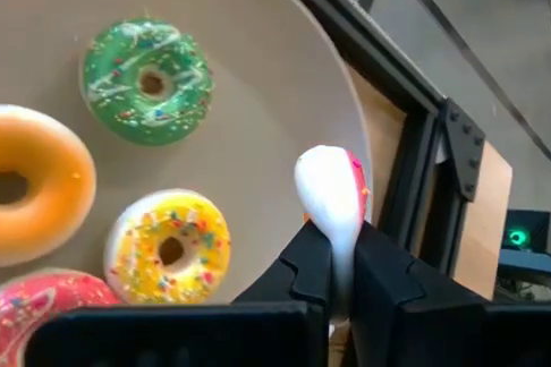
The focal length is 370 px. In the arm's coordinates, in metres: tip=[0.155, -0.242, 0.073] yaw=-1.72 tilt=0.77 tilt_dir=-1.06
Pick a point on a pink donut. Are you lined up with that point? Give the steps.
Pink donut: pixel (33, 305)
Going straight down, the gripper lands at: (228, 216)
Error right in the picture ~ -0.072 m
Error up in the picture ~ -0.025 m
Picture right, in the arm's axes = (cos(yaw), sin(yaw)) = (cos(-1.72), sin(-1.72)) = (-0.149, -0.989)
Picture up, in the arm's axes = (-sin(yaw), cos(yaw)) = (0.989, -0.149)
Move = error right * picture right + error up * picture up = -0.072 * (-0.149, -0.989) + (-0.025) * (0.989, -0.149) = (-0.014, 0.075) m
Target = tip + move = (0.155, -0.242) + (-0.014, 0.075) = (0.141, -0.167) m
Distance to move = sqrt((-0.014)**2 + 0.075**2) = 0.076 m
Lined up (within 0.02 m)? 0.076 >= 0.02, so no
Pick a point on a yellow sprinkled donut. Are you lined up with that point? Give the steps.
Yellow sprinkled donut: pixel (169, 247)
Going straight down, the gripper lands at: (228, 216)
Error right in the picture ~ -0.026 m
Error up in the picture ~ -0.012 m
Picture right, in the arm's axes = (cos(yaw), sin(yaw)) = (cos(-1.72), sin(-1.72)) = (-0.149, -0.989)
Picture up, in the arm's axes = (-sin(yaw), cos(yaw)) = (0.989, -0.149)
Move = error right * picture right + error up * picture up = -0.026 * (-0.149, -0.989) + (-0.012) * (0.989, -0.149) = (-0.008, 0.028) m
Target = tip + move = (0.155, -0.242) + (-0.008, 0.028) = (0.147, -0.214) m
Distance to move = sqrt((-0.008)**2 + 0.028**2) = 0.029 m
Lined up (within 0.02 m)? 0.029 >= 0.02, so no
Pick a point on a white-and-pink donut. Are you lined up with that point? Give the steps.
White-and-pink donut: pixel (331, 193)
Going straight down, the gripper lands at: (228, 216)
Error right in the picture ~ -0.013 m, ignoring height (the point only appears right of the landing spot because of the viewpoint)
Error up in the picture ~ 0.010 m
Picture right, in the arm's axes = (cos(yaw), sin(yaw)) = (cos(-1.72), sin(-1.72)) = (-0.149, -0.989)
Picture up, in the arm's axes = (-sin(yaw), cos(yaw)) = (0.989, -0.149)
Move = error right * picture right + error up * picture up = -0.013 * (-0.149, -0.989) + 0.010 * (0.989, -0.149) = (0.012, 0.011) m
Target = tip + move = (0.155, -0.242) + (0.012, 0.011) = (0.167, -0.231) m
Distance to move = sqrt(0.012**2 + 0.011**2) = 0.016 m
Lined up (within 0.02 m)? 0.016 < 0.02, so yes
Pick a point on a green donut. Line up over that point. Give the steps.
Green donut: pixel (149, 80)
Going straight down, the gripper lands at: (228, 216)
Error right in the picture ~ -0.036 m
Error up in the picture ~ 0.057 m
Picture right, in the arm's axes = (cos(yaw), sin(yaw)) = (cos(-1.72), sin(-1.72)) = (-0.149, -0.989)
Picture up, in the arm's axes = (-sin(yaw), cos(yaw)) = (0.989, -0.149)
Move = error right * picture right + error up * picture up = -0.036 * (-0.149, -0.989) + 0.057 * (0.989, -0.149) = (0.062, 0.027) m
Target = tip + move = (0.155, -0.242) + (0.062, 0.027) = (0.217, -0.215) m
Distance to move = sqrt(0.062**2 + 0.027**2) = 0.068 m
Lined up already (within 0.02 m)? 0.068 >= 0.02, so no
